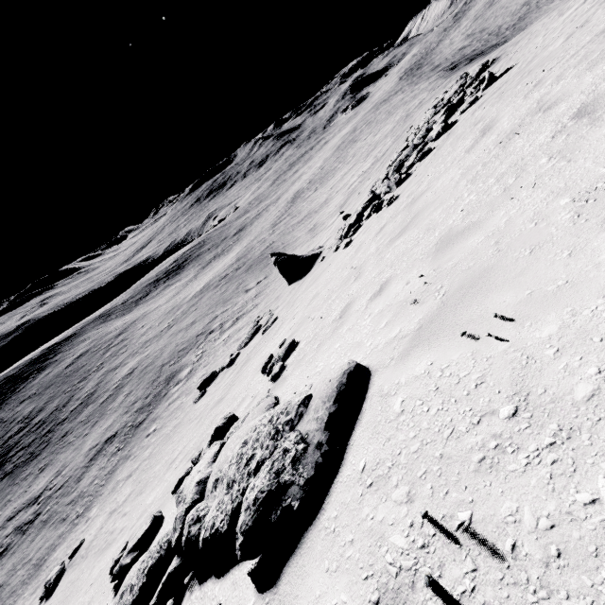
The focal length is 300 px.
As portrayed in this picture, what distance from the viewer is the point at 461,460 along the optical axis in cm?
177

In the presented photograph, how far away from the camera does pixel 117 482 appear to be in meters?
14.8

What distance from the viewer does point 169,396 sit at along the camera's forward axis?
19016 mm

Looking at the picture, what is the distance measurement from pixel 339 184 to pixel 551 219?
112 feet

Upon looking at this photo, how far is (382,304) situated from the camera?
14.9 feet

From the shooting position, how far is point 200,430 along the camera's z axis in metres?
10.6

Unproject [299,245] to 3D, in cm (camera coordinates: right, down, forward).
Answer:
(-29, -503, 2661)

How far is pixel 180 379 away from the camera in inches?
791

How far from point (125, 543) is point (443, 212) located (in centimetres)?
1105

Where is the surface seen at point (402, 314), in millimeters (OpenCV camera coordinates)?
(1245, 148, 3777)

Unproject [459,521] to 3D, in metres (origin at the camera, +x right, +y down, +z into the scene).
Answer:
(0.75, 1.04, 1.44)

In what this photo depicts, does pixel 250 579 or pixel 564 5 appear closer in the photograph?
pixel 250 579

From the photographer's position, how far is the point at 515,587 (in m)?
1.21

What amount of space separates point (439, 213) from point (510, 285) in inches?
135

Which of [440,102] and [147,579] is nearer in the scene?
[147,579]

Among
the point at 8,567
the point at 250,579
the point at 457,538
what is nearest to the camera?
the point at 457,538

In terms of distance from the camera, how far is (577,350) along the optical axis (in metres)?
1.70

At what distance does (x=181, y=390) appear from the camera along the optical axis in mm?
18328

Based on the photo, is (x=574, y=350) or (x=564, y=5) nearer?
(x=574, y=350)

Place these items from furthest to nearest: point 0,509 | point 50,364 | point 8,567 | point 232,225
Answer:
point 232,225 > point 50,364 > point 0,509 > point 8,567

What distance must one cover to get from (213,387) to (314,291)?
7.26m

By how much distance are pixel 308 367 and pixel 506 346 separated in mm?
3732

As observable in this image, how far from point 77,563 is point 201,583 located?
1211 centimetres
